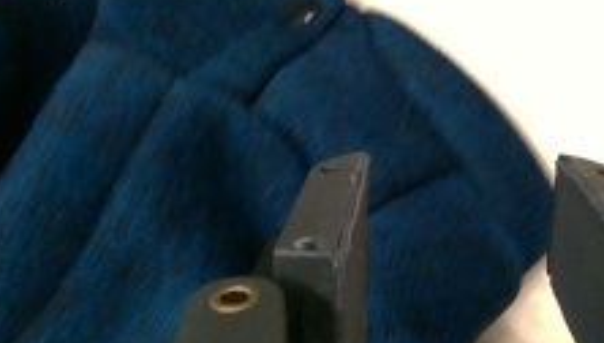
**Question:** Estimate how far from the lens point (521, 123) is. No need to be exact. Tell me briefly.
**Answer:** Maybe 0.16 meters.

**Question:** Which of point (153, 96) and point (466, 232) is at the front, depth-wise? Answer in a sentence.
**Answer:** Point (466, 232) is closer.

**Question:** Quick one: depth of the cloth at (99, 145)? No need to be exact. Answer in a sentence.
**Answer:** It's about 0.15 meters away.

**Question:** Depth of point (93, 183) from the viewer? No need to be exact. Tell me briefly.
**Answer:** Around 0.14 meters.

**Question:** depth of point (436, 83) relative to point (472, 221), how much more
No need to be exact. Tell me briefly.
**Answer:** 0.03 meters more distance.

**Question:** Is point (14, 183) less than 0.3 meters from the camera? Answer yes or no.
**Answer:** Yes

